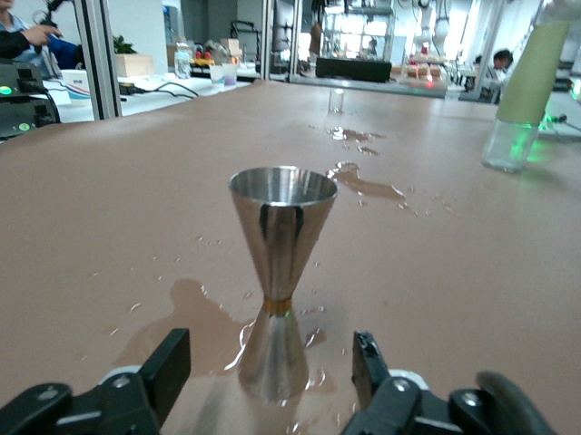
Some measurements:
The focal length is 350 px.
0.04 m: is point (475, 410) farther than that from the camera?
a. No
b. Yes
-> b
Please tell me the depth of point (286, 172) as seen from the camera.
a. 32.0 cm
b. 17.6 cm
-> b
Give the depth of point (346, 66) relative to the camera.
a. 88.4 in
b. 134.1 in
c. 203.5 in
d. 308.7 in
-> a
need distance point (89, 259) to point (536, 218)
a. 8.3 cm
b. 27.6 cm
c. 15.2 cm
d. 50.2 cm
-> d
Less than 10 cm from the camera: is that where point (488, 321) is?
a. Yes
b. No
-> b
